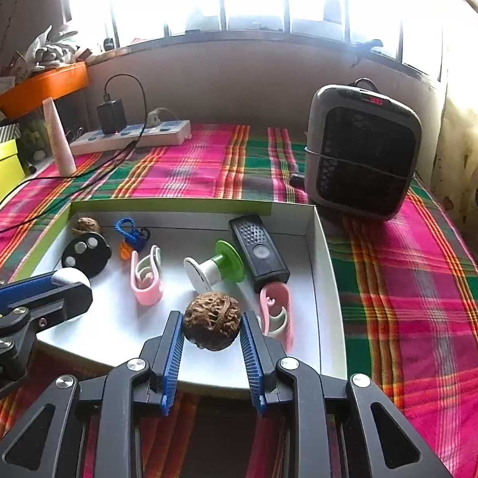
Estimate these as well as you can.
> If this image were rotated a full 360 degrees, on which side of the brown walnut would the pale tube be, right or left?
Left.
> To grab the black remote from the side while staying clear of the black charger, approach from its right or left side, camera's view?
Right.
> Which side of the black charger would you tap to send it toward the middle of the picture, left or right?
Left.
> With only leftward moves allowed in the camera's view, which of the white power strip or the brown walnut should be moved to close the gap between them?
The brown walnut.
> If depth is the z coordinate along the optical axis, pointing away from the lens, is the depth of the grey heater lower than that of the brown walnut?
No.
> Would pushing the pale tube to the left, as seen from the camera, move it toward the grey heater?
No.
